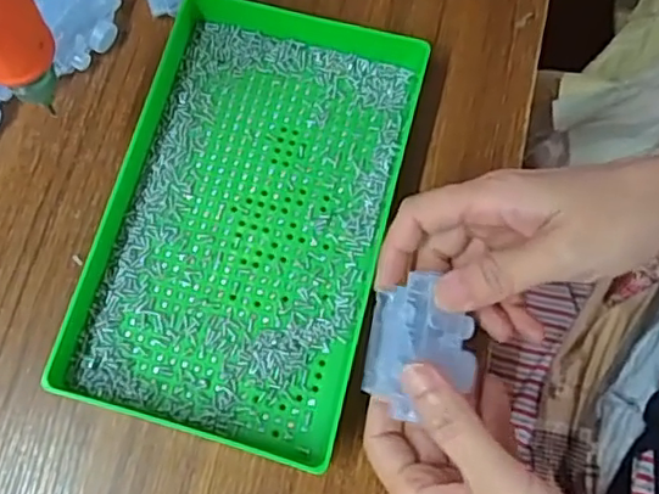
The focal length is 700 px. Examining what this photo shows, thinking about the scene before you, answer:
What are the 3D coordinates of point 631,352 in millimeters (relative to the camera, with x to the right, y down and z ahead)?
(180, 63, 445)

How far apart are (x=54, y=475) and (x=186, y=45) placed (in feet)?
0.839

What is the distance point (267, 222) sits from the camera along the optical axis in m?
0.389

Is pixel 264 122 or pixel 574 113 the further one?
pixel 574 113

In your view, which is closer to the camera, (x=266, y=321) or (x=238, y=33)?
(x=266, y=321)

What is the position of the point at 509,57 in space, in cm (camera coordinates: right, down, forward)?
(11.0, -11.7, 44.3)

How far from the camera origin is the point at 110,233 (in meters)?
0.376

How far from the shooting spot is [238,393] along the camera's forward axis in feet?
1.188

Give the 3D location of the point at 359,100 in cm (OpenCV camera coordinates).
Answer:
(1.7, -8.7, 41.2)

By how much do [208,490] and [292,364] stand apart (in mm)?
79

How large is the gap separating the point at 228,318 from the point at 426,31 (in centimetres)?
22.0

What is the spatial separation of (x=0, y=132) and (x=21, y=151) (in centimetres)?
1.9

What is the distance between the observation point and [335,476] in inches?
14.53

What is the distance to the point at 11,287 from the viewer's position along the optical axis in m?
0.378

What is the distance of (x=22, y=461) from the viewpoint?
1.166ft

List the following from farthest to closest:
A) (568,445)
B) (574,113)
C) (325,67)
(574,113) > (568,445) > (325,67)

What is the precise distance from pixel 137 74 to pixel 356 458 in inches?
10.27

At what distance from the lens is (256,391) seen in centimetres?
36.3

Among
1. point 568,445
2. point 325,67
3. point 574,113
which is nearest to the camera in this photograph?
point 325,67

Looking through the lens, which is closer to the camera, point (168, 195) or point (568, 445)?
point (168, 195)

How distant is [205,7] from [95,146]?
0.106 metres

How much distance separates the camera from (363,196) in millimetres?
396

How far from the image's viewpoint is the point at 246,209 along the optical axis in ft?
1.278
